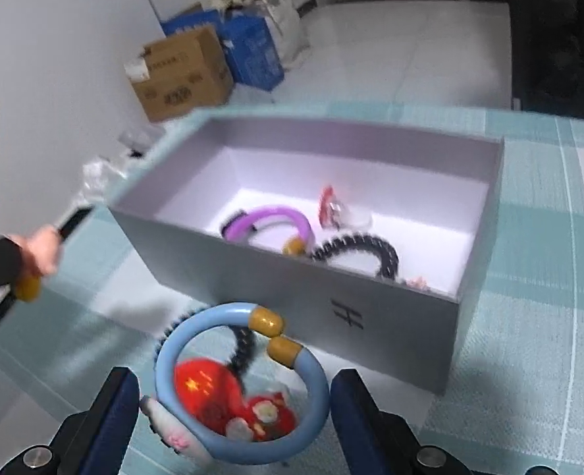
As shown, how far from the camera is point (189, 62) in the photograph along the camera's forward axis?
1057 mm

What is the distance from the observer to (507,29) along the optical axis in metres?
1.517

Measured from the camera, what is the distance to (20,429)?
0.177 meters

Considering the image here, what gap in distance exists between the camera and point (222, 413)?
15.9 cm

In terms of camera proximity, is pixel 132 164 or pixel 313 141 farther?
pixel 132 164

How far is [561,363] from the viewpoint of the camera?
0.144 m

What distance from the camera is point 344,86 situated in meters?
1.354

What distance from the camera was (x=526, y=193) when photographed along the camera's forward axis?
223 mm

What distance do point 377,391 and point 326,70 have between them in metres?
1.515

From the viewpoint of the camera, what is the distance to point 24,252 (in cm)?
12.8

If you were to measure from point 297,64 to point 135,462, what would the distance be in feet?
5.438

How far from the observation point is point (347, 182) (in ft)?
0.768

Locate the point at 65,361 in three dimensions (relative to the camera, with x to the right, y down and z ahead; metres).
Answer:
(-0.136, 0.074, 0.210)

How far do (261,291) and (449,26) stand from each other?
6.346 feet

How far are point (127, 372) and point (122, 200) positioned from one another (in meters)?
0.134

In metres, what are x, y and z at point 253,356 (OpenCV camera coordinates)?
(-0.018, 0.057, 0.188)

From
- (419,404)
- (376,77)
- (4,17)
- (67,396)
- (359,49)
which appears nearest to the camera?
(419,404)

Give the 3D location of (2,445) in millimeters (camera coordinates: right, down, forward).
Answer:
(-166, 120, 170)

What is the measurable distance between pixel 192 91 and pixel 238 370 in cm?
108.8

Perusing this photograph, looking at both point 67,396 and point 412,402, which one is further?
point 67,396

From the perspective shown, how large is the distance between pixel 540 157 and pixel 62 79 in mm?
1156

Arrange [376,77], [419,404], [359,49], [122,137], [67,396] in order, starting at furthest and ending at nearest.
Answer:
[359,49]
[376,77]
[122,137]
[67,396]
[419,404]

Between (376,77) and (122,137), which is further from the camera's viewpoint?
(376,77)
